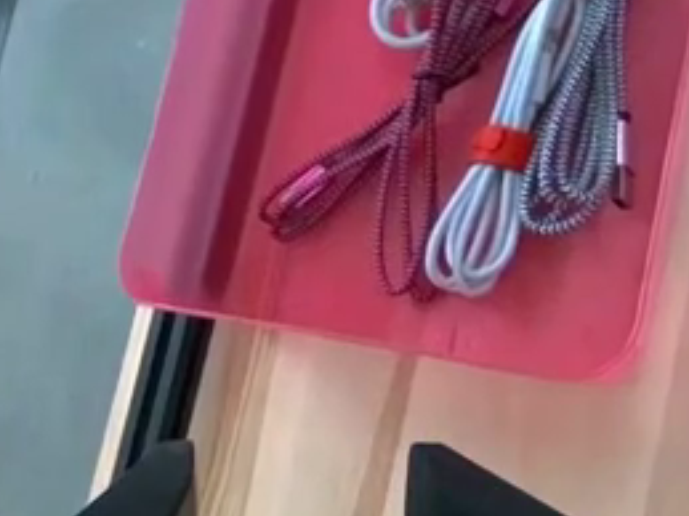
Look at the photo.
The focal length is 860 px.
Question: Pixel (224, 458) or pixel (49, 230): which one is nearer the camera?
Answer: Pixel (224, 458).

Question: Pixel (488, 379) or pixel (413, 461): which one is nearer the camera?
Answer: Pixel (413, 461).

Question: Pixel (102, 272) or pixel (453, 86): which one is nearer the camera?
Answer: Pixel (453, 86).

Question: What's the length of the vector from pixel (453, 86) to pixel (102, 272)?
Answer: 1261 millimeters.

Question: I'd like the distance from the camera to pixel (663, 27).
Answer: 321 millimeters.

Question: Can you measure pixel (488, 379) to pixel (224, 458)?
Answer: 113 millimeters.

